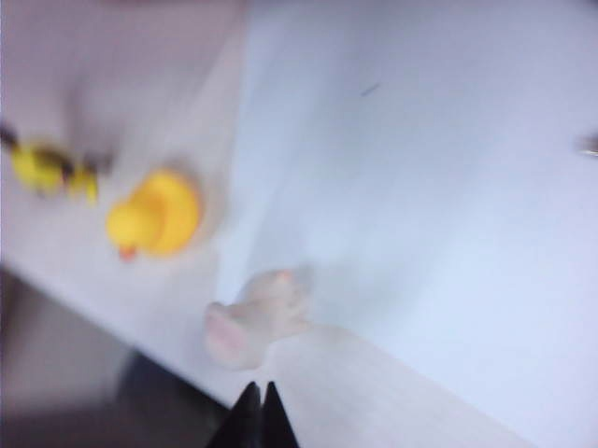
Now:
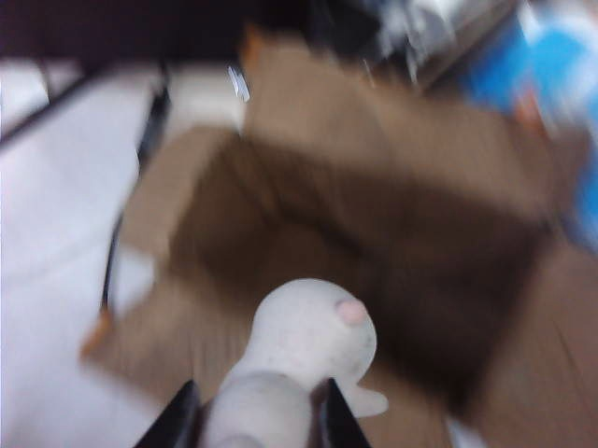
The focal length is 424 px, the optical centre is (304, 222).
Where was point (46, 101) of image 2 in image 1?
out of view
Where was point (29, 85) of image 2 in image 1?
out of view
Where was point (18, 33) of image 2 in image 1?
out of view
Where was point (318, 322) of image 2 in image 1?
moved
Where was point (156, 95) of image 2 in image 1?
out of view
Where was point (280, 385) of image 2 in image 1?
moved
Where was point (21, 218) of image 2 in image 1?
out of view
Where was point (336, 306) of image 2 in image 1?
moved
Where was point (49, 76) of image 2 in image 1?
out of view
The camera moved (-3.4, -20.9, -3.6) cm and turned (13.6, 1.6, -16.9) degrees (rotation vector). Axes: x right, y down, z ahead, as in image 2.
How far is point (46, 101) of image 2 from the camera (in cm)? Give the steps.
Same point in image 1: out of view, so can't triangulate
Estimated depth ≈ 50.5 cm
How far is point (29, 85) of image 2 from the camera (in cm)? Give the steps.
Same point in image 1: out of view, so can't triangulate
Estimated depth ≈ 51.7 cm
